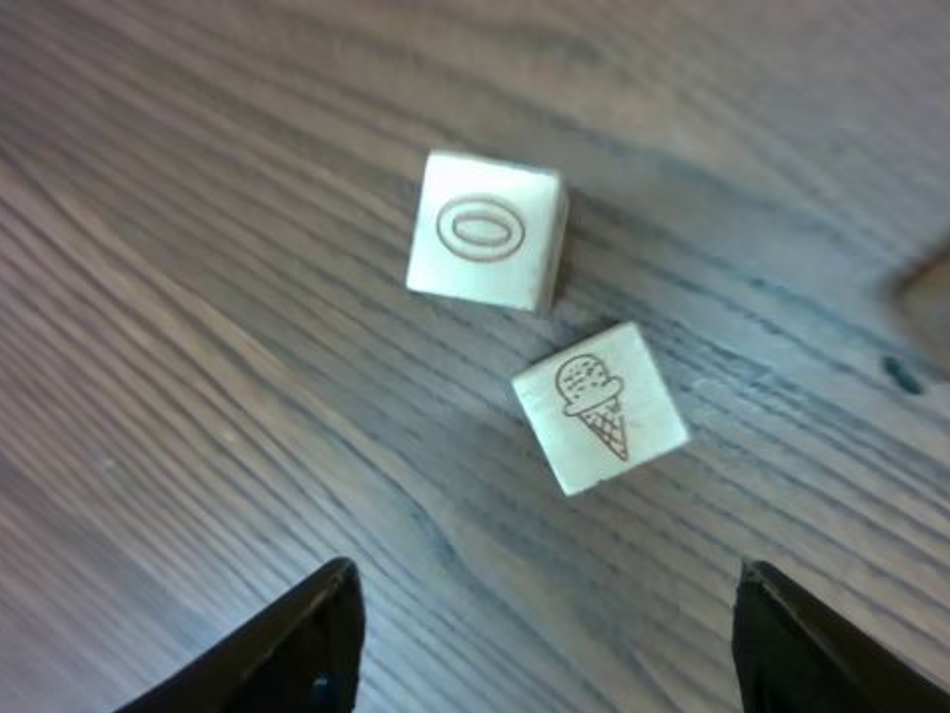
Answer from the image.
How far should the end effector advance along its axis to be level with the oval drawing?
6.8 cm
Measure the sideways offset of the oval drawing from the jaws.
1.5 cm left
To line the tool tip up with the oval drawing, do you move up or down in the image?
Up
